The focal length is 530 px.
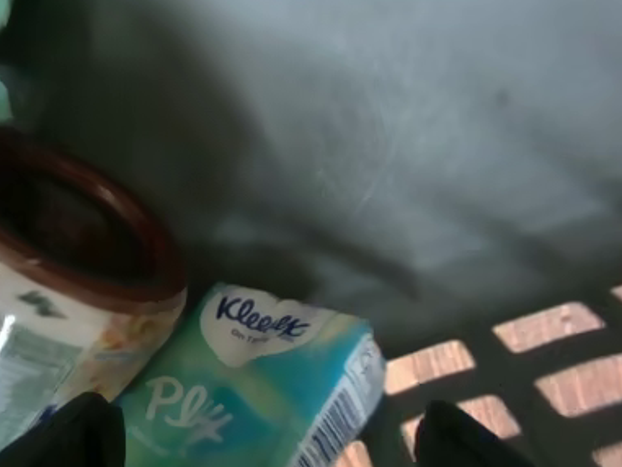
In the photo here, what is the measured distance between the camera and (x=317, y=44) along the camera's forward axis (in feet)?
0.48

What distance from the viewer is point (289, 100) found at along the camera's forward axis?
0.492 ft

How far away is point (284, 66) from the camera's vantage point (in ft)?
0.48

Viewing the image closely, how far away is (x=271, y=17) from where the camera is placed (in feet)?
0.47

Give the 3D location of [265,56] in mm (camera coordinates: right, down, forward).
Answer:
(-13, -49, 145)

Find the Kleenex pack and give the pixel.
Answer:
(239,371)

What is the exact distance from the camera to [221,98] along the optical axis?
0.485 ft

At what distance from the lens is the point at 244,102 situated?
0.15m

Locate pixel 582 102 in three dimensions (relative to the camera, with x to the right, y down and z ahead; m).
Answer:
(0.075, -0.037, 0.155)

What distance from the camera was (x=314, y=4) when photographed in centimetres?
14.2

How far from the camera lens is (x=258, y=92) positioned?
0.15 meters
